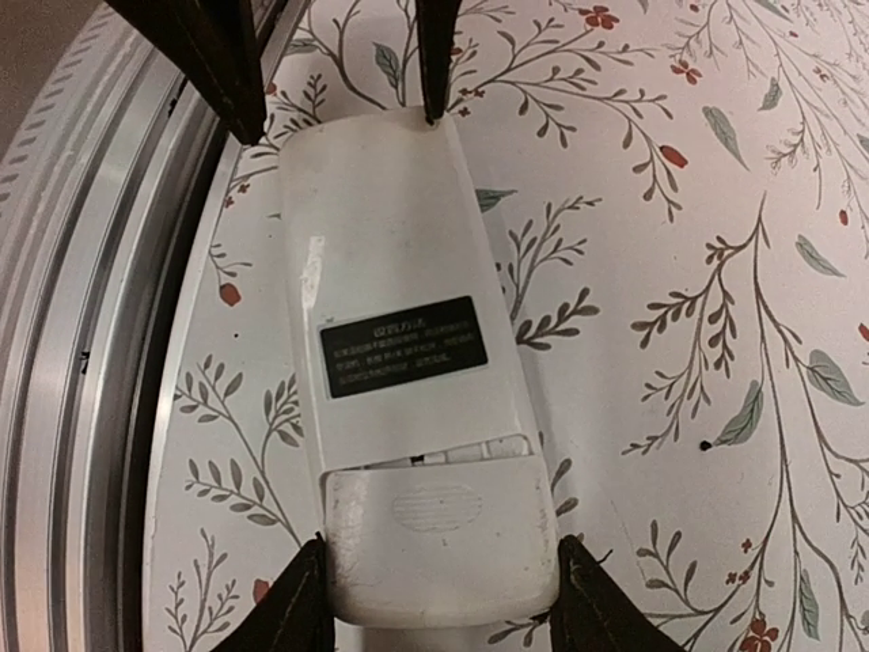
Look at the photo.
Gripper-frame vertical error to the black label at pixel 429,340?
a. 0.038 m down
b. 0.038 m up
b.
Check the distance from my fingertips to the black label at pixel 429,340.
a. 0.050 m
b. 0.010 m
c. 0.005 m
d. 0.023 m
a.
